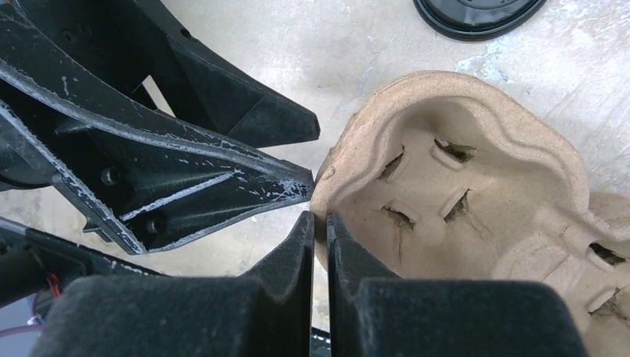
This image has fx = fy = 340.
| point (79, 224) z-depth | 432 mm |
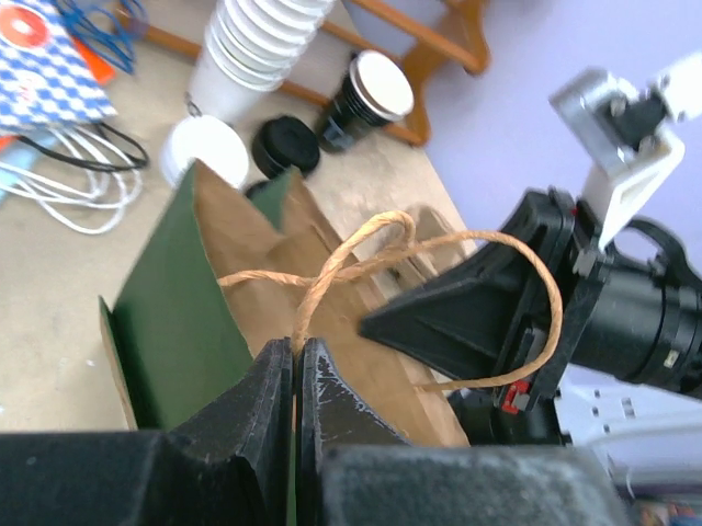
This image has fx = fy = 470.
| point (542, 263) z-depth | 215 mm |
